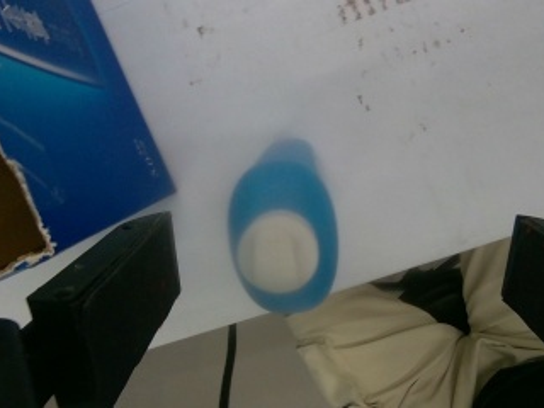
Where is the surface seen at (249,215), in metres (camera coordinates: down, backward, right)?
(0.005, -0.157, -0.009)

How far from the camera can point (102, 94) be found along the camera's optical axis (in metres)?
0.279

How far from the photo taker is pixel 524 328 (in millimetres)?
455

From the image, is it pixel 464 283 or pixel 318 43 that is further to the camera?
pixel 464 283

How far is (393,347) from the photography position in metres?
0.490

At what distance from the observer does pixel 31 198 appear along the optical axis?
190 millimetres

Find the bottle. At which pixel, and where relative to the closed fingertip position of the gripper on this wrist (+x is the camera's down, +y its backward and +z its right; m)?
(283, 228), offset (0.002, -0.033, -0.015)

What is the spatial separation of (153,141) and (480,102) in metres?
0.282

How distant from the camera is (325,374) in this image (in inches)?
19.43

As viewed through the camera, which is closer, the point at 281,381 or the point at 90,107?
the point at 90,107

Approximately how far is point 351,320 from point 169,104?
1.194ft

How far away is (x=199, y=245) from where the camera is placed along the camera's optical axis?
0.347 meters

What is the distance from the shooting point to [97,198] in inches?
9.26

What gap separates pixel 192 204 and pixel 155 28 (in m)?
0.151

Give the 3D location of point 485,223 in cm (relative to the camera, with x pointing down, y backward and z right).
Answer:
(1.8, -32.1, 19.5)

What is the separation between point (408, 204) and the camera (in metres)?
0.324

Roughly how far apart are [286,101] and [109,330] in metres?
0.271

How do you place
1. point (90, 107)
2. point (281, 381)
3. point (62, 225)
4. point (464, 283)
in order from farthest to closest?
1. point (281, 381)
2. point (464, 283)
3. point (90, 107)
4. point (62, 225)
